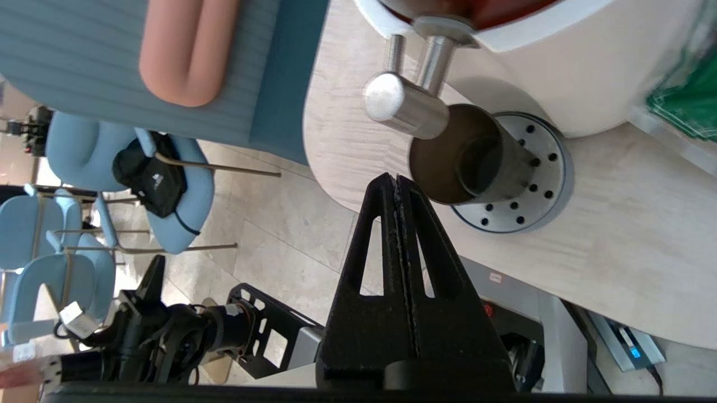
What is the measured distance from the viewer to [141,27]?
3.100 feet

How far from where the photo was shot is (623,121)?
12.31 inches

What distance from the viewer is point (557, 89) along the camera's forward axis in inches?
9.34

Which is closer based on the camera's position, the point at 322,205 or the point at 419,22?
the point at 419,22

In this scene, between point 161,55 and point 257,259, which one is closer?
point 161,55

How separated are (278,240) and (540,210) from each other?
63.45 inches

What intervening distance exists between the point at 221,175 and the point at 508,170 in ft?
6.994

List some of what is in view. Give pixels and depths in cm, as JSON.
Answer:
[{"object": "cup", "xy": [465, 160], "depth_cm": 32.4}, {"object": "tap", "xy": [404, 103], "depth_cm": 17.7}]

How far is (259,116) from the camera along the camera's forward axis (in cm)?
123.5

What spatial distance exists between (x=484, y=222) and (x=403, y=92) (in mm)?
245

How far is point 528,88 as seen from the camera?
0.784 ft

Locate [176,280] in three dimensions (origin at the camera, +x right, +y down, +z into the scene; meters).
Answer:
(-1.299, 0.553, 2.531)

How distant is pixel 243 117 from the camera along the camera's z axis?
48.77 inches

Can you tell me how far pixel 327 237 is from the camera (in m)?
1.620

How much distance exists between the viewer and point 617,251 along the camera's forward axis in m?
0.324

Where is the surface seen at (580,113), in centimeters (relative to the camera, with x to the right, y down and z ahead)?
(17.3, -7.0, 28.2)

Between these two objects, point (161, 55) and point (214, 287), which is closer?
point (161, 55)

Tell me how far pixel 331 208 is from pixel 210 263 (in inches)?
42.68
